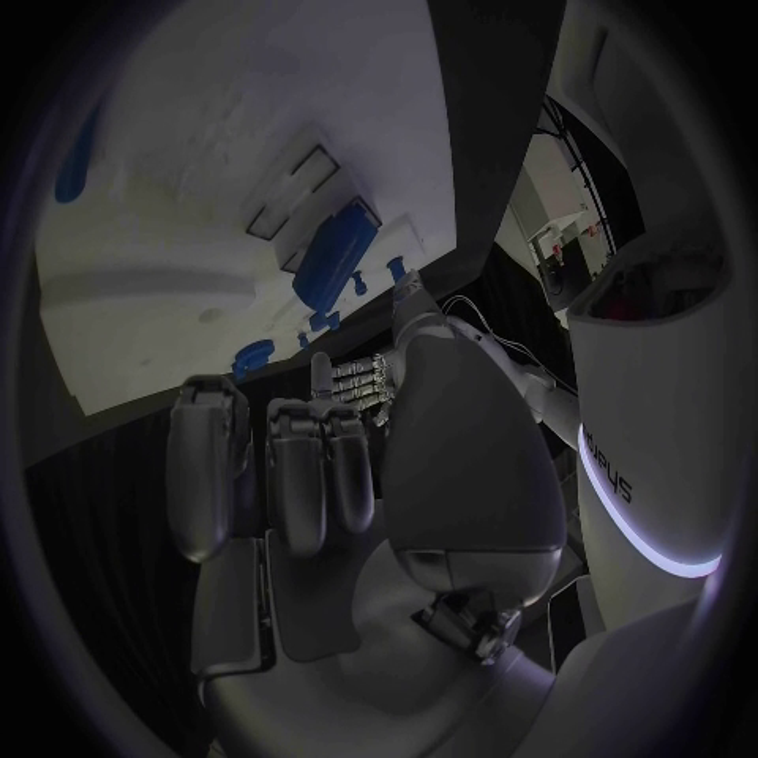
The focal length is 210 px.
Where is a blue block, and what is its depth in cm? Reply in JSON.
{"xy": [333, 251], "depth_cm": 11.5}
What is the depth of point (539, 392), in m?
0.423
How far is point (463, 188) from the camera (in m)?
0.155
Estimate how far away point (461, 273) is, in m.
0.451
